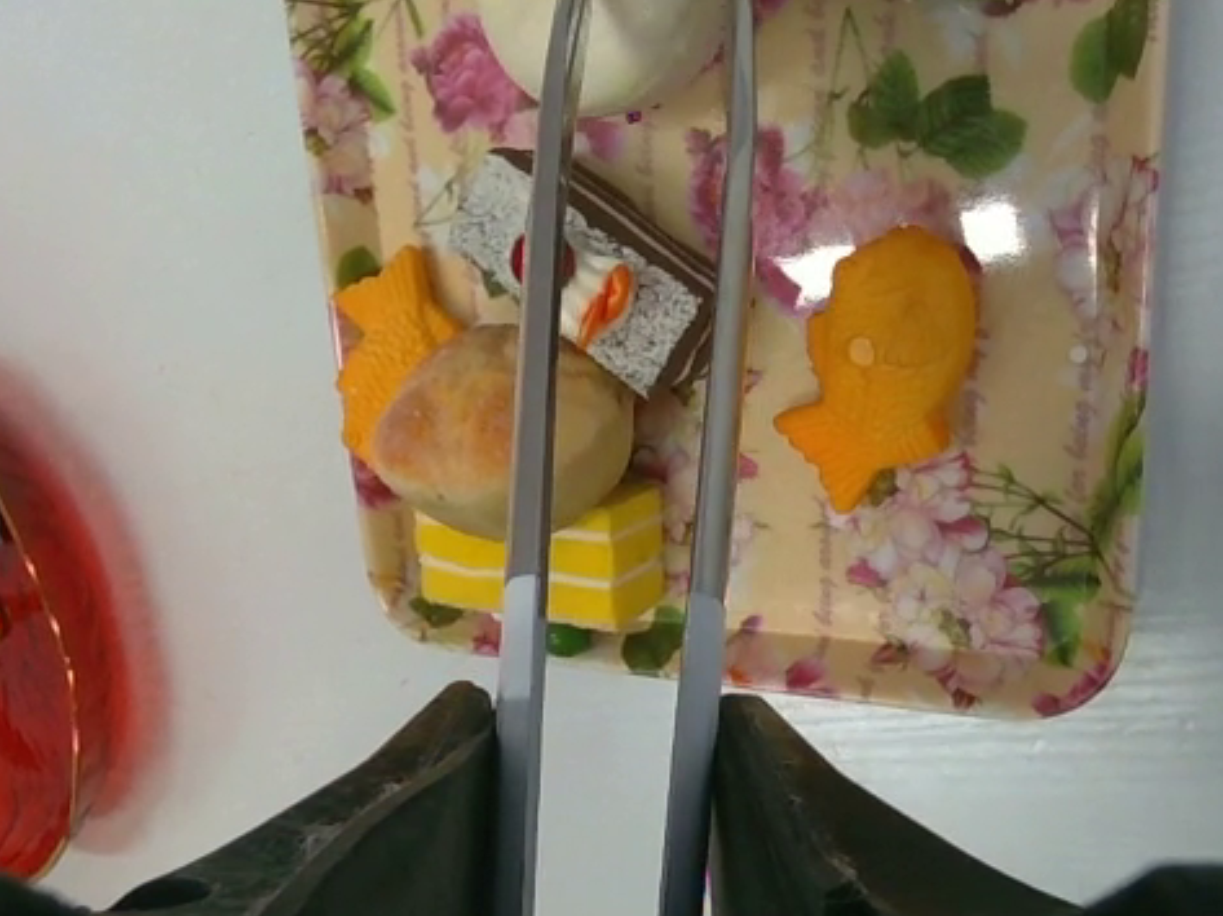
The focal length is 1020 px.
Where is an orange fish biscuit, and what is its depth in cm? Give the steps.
Pixel: (890, 342)
Edges: (836, 507), (930, 233)
Span in the image = sqrt((930 - 836)**2 + (507 - 233)**2) = 290 px
True span ~ 6.3 cm
Distance = focal length * true span / span in the image = 1020 * 6.3 / 290 = 22.2 cm
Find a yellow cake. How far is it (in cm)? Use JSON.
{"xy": [608, 555], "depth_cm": 25.1}
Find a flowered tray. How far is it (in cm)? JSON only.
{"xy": [999, 122], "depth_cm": 20.7}
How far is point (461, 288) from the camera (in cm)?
28.4
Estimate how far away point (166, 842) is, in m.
0.445
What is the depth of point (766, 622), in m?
0.265
